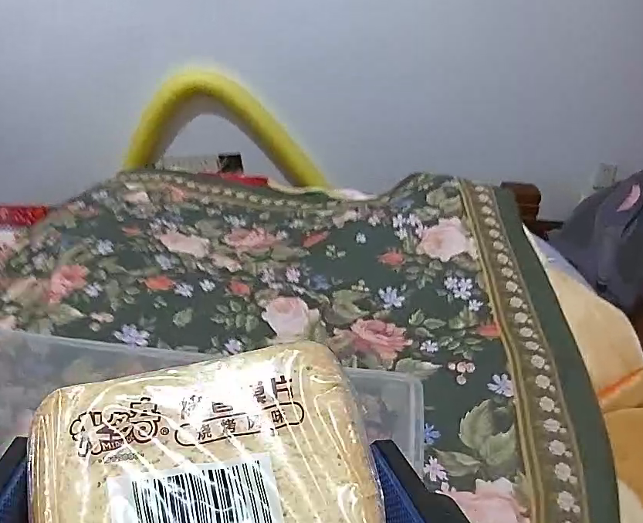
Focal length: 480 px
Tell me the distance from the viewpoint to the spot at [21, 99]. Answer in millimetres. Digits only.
1195
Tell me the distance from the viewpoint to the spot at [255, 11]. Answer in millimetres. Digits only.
1121
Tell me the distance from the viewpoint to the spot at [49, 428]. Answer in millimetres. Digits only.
87
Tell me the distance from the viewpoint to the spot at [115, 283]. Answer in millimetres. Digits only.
352
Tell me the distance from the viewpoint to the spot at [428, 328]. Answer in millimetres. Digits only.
353
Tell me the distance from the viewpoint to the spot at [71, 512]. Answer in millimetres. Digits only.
75
